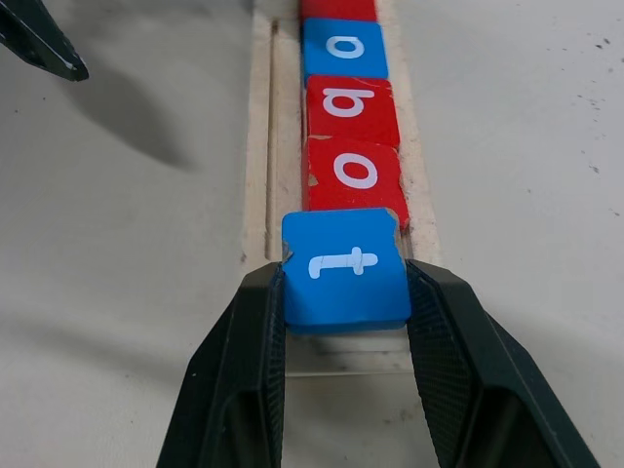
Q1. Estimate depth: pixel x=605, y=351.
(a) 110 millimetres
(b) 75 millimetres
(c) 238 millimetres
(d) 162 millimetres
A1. (a)

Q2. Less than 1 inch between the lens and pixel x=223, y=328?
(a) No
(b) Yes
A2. (a)

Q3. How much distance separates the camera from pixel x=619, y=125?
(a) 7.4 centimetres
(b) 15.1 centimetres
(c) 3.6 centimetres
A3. (b)

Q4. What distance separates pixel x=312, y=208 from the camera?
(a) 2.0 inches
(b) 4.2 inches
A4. (b)

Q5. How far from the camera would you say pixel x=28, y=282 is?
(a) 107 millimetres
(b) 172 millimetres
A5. (a)

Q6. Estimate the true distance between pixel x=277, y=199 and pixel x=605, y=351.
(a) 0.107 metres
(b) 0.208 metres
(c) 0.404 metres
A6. (a)

